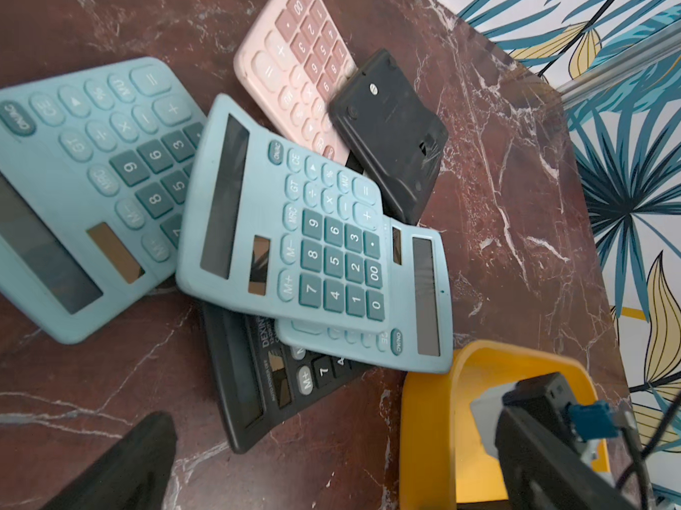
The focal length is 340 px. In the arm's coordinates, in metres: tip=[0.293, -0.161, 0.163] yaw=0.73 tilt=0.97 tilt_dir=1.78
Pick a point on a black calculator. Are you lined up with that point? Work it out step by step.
Black calculator: at (250, 386)
Spot straight below the gripper: (213, 391)
Error right in the picture ~ 0.023 m
Error up in the picture ~ 0.001 m
Picture right, in the arm's axes = (cos(yaw), sin(yaw)) = (cos(0.73), sin(0.73)) = (0.745, 0.667)
Picture up, in the arm's axes = (-sin(yaw), cos(yaw)) = (-0.667, 0.745)
Move = error right * picture right + error up * picture up = 0.023 * (0.745, 0.667) + 0.001 * (-0.667, 0.745) = (0.016, 0.016) m
New position = tip + move = (0.293, -0.161) + (0.016, 0.016) = (0.309, -0.145) m
Length of the move = sqrt(0.016**2 + 0.016**2) = 0.023 m
Lined up (within 0.02 m)? 0.023 >= 0.02, so no
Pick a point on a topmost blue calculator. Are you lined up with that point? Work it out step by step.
Topmost blue calculator: at (297, 230)
Spot straight below the gripper: (213, 391)
Error right in the picture ~ 0.038 m
Error up in the picture ~ 0.087 m
Picture right, in the arm's axes = (cos(yaw), sin(yaw)) = (cos(0.73), sin(0.73)) = (0.745, 0.667)
Picture up, in the arm's axes = (-sin(yaw), cos(yaw)) = (-0.667, 0.745)
Move = error right * picture right + error up * picture up = 0.038 * (0.745, 0.667) + 0.087 * (-0.667, 0.745) = (-0.030, 0.090) m
New position = tip + move = (0.293, -0.161) + (-0.030, 0.090) = (0.263, -0.071) m
Length of the move = sqrt((-0.030)**2 + 0.090**2) = 0.095 m
Lined up (within 0.02 m)? 0.095 >= 0.02, so no
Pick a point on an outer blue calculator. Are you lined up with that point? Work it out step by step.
Outer blue calculator: at (35, 182)
Spot straight below the gripper: (213, 391)
Error right in the picture ~ -0.094 m
Error up in the picture ~ 0.092 m
Picture right, in the arm's axes = (cos(yaw), sin(yaw)) = (cos(0.73), sin(0.73)) = (0.745, 0.667)
Picture up, in the arm's axes = (-sin(yaw), cos(yaw)) = (-0.667, 0.745)
Move = error right * picture right + error up * picture up = -0.094 * (0.745, 0.667) + 0.092 * (-0.667, 0.745) = (-0.131, 0.006) m
New position = tip + move = (0.293, -0.161) + (-0.131, 0.006) = (0.162, -0.155) m
Length of the move = sqrt((-0.131)**2 + 0.006**2) = 0.131 m
Lined up (within 0.02 m)? 0.131 >= 0.02, so no
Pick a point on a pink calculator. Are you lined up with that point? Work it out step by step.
Pink calculator: at (297, 52)
Spot straight below the gripper: (213, 391)
Error right in the picture ~ 0.029 m
Error up in the picture ~ 0.214 m
Picture right, in the arm's axes = (cos(yaw), sin(yaw)) = (cos(0.73), sin(0.73)) = (0.745, 0.667)
Picture up, in the arm's axes = (-sin(yaw), cos(yaw)) = (-0.667, 0.745)
Move = error right * picture right + error up * picture up = 0.029 * (0.745, 0.667) + 0.214 * (-0.667, 0.745) = (-0.121, 0.179) m
New position = tip + move = (0.293, -0.161) + (-0.121, 0.179) = (0.172, 0.018) m
Length of the move = sqrt((-0.121)**2 + 0.179**2) = 0.216 m
Lined up (within 0.02 m)? 0.216 >= 0.02, so no
